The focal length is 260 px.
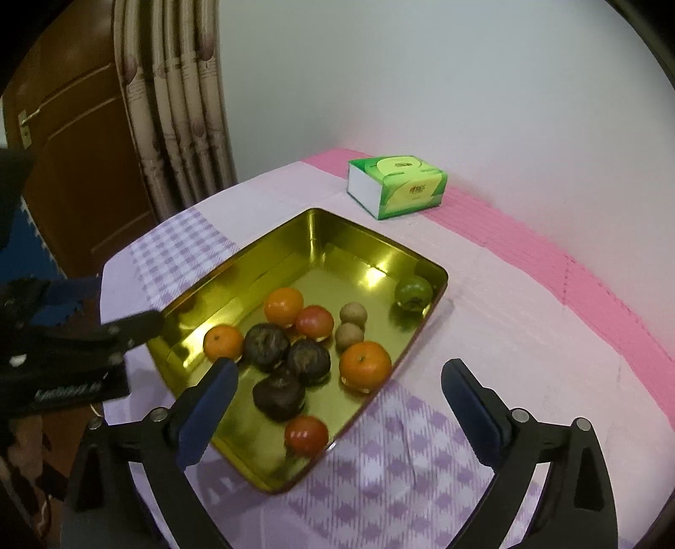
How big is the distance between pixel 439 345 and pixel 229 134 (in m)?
1.140

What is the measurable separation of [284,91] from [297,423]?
31.52 inches

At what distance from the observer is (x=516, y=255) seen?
326 millimetres

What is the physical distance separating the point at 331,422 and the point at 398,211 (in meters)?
0.297

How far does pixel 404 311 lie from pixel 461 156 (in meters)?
0.349

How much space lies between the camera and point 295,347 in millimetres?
203

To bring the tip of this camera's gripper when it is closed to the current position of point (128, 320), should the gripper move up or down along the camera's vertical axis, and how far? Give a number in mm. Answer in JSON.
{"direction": "up", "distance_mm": 18}

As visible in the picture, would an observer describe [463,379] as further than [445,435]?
No

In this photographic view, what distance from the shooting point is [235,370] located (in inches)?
4.02

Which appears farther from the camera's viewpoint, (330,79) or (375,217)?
(330,79)

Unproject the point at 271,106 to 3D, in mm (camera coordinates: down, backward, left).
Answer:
(-570, -658, 213)

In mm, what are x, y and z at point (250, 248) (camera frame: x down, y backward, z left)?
(-38, -246, 87)

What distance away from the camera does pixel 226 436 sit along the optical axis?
16.7 centimetres

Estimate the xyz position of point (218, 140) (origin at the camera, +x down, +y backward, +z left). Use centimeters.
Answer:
(-62.1, -89.1, 51.1)

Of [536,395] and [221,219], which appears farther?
[221,219]

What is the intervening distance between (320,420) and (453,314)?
17.0 cm

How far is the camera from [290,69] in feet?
1.709

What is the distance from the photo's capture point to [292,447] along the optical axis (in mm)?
151

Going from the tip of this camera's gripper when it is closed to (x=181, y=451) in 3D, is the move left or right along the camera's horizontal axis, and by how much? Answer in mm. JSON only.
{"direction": "left", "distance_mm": 48}

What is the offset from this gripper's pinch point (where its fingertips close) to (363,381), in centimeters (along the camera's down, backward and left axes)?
(3.3, -5.3, -1.7)

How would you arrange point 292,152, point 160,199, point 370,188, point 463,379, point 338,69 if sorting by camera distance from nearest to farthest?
point 463,379
point 370,188
point 338,69
point 292,152
point 160,199

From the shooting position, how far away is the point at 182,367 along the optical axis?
0.665 ft

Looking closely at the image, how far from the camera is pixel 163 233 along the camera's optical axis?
0.340m

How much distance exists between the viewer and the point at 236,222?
0.352 m

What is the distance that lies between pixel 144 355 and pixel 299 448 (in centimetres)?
18.6

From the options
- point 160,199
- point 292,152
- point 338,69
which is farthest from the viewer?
point 160,199

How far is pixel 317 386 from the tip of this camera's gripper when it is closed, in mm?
87
